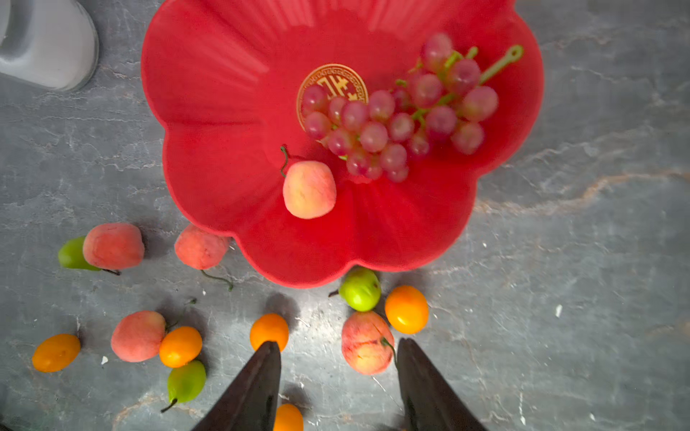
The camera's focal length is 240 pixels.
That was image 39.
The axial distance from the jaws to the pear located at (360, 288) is 7.6 cm.
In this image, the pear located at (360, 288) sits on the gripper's right.
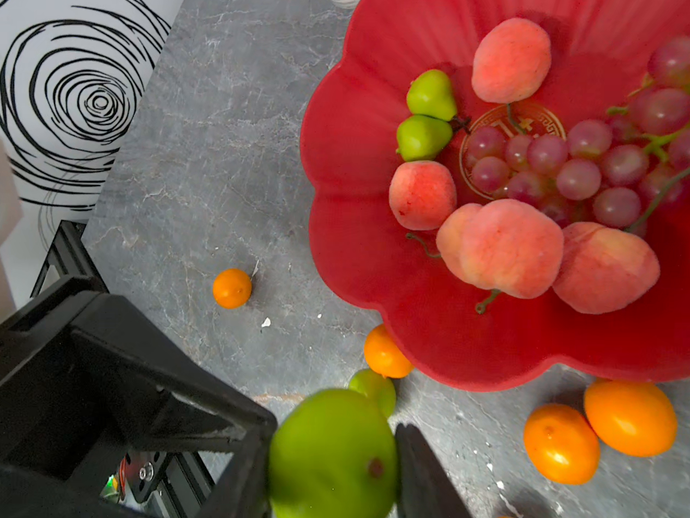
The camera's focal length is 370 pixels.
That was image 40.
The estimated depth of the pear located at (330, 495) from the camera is 7.3 cm.
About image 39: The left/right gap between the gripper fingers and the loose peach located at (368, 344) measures 2.4 cm to the right.
